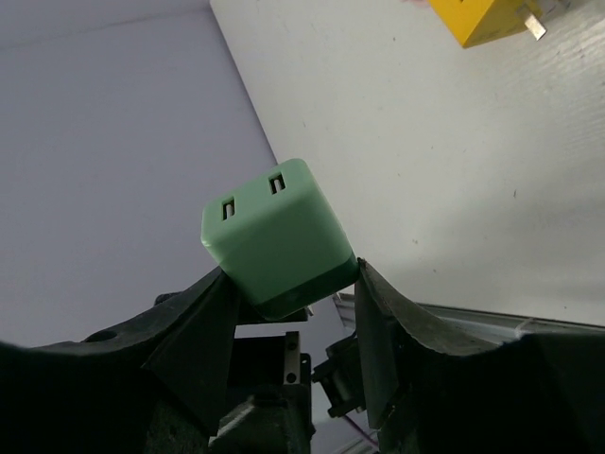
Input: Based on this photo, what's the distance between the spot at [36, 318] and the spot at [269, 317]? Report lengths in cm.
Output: 73.0 cm.
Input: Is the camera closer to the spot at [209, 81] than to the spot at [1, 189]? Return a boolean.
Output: False
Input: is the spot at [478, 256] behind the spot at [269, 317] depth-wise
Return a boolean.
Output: True
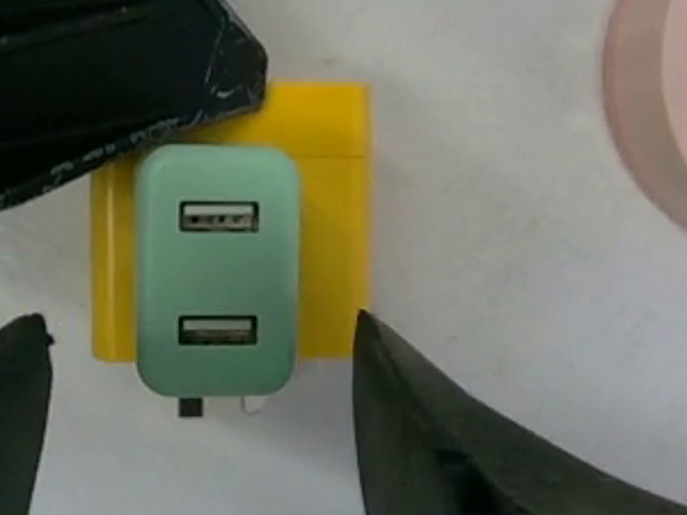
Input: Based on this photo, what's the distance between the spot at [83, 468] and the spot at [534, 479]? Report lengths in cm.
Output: 18.3 cm.
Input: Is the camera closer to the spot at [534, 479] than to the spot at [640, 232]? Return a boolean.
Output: True
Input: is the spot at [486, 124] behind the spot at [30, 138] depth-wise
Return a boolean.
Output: True
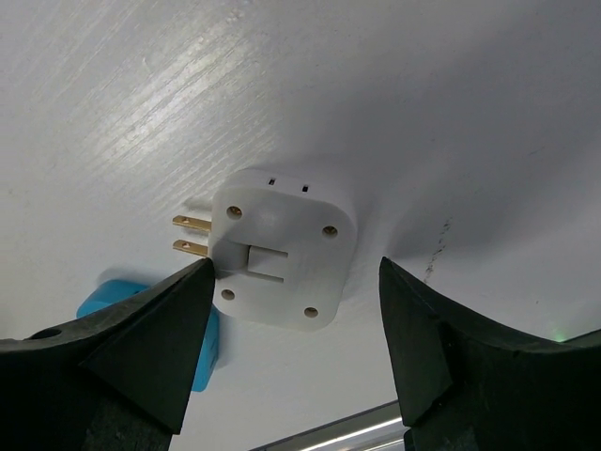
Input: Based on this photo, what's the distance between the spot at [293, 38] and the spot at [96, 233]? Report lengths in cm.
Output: 12.2 cm.
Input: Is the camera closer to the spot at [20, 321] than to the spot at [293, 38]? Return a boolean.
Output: False
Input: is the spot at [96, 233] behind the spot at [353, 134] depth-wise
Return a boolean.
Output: True
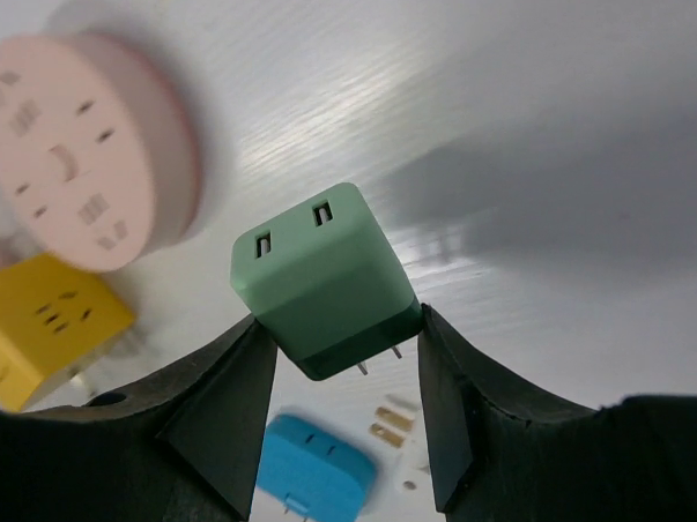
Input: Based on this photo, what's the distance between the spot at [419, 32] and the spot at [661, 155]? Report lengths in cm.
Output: 8.3 cm.
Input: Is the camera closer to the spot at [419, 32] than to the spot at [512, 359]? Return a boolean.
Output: True
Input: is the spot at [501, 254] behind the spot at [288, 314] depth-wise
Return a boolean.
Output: True
